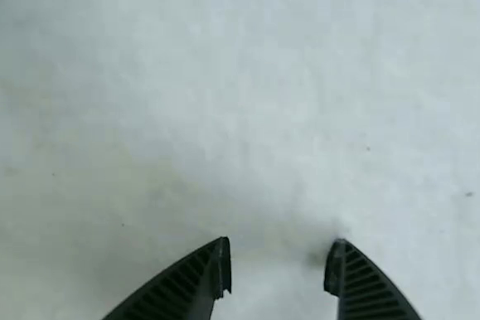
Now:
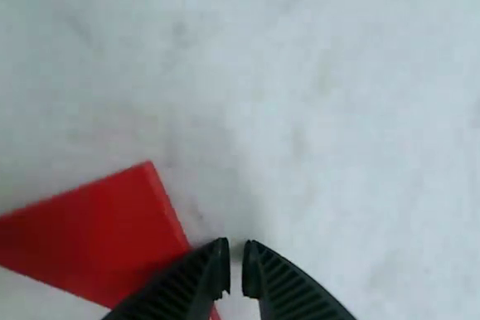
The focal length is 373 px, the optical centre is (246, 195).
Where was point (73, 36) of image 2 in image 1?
out of view
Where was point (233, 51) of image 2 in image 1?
out of view
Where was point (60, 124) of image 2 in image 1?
out of view
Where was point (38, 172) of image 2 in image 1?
out of view
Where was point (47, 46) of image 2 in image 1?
out of view
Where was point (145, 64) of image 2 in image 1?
out of view
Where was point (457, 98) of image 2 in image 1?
out of view
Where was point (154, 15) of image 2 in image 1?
out of view
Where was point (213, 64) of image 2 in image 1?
out of view
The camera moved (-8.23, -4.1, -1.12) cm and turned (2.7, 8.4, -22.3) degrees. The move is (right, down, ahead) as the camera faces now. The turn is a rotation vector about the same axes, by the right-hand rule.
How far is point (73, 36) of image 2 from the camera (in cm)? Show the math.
In image 1: out of view, so can't triangulate
Depth ≈ 10.6 cm
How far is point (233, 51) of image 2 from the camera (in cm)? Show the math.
In image 1: out of view, so can't triangulate
Depth ≈ 10.6 cm
